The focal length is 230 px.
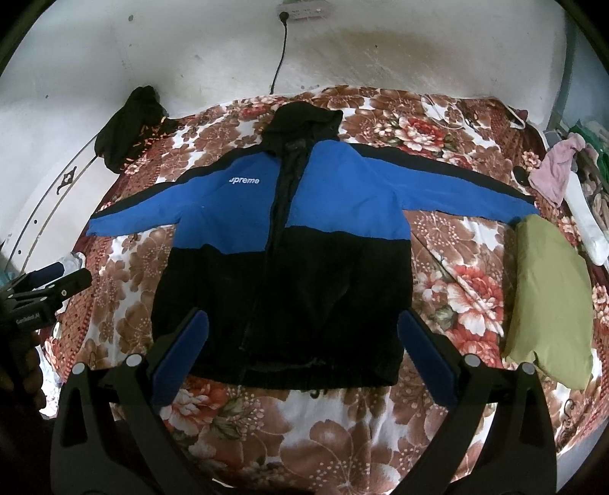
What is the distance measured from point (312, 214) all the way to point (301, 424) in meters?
0.412

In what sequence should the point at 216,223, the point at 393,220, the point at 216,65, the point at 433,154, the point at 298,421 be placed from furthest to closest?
the point at 216,65 > the point at 433,154 > the point at 216,223 > the point at 393,220 > the point at 298,421

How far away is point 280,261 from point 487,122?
0.963 meters

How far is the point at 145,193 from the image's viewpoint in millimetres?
680

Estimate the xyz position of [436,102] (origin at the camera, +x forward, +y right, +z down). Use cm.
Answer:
(67.5, 51.0, -55.9)

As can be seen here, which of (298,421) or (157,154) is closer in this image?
(298,421)

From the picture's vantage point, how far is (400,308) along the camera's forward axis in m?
0.353

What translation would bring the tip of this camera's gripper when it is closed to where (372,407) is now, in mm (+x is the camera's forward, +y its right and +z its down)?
(156, 102, 211)

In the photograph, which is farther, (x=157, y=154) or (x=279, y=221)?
(x=157, y=154)

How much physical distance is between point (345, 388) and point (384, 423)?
3.51 inches

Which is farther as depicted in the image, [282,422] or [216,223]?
[216,223]

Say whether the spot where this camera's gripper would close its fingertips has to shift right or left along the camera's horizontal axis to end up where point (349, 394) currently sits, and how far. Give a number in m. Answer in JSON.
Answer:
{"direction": "right", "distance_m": 0.068}

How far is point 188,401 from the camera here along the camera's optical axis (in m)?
0.308

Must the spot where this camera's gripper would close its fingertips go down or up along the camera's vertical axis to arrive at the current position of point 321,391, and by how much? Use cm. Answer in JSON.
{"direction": "down", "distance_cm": 19.0}

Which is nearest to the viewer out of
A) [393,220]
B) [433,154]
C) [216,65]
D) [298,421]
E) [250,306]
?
[298,421]

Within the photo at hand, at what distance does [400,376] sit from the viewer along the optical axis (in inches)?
12.25

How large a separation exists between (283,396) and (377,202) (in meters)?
0.432

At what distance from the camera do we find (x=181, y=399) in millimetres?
310

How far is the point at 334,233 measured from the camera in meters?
0.469

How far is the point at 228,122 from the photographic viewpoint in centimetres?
83.3

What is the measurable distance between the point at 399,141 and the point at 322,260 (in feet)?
1.735

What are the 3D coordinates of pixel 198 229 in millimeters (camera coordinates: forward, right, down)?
(525, -259, -41)

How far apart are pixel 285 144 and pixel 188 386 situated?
0.694 m

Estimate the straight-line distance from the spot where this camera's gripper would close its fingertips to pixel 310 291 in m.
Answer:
0.256

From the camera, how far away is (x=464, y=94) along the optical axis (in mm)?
645

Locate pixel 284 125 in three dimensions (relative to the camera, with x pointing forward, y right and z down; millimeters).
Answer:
(731, -70, -419)

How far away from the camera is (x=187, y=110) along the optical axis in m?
0.953
